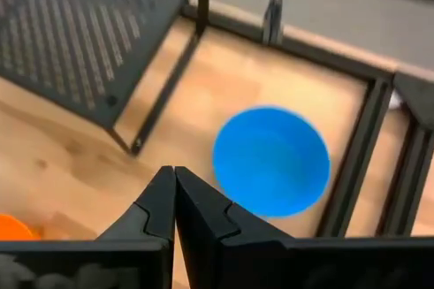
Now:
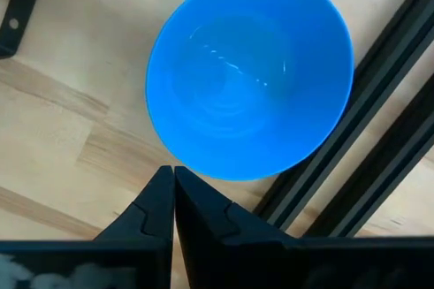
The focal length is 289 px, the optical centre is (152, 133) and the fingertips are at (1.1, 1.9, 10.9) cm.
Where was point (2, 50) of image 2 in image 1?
[132, 154]
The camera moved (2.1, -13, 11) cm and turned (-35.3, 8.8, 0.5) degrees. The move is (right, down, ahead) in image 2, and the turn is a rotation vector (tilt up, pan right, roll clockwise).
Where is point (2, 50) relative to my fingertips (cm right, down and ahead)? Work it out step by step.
In image 1: (132, 154)
Lens distortion: small
Corrected for the turn = (132, 154) rotated by (35.3, -8.8, -0.5) degrees = (77, -44)
Parallax in y = -44 - 50 = -94 px
Pixels from centre = -44 - 133 = -177 px
Depth = (focal length * move down - pixels from centre * move ahead) / parallax = (289 * (-13) - (-177) * 11) / (-94) = (-3757 - (-1947)) / (-94) = -1810 / (-94) = 19.3 cm
Right of the camera = (x - centre x) * depth / focal length = (2 - 152) * 19.3 / 289 = -10.0 cm
Down from the camera = (y - centre y) * depth / focal length = (50 - 133) * 19.3 / 289 = -5.5 cm
Offset = (right, down, depth) - fingertips = (-10.0, -5.5, 19.3) - (1.1, 1.9, 10.9) = (-11.1, -7.4, 8.4) cm
Would the fingertips close on that exact spot? no
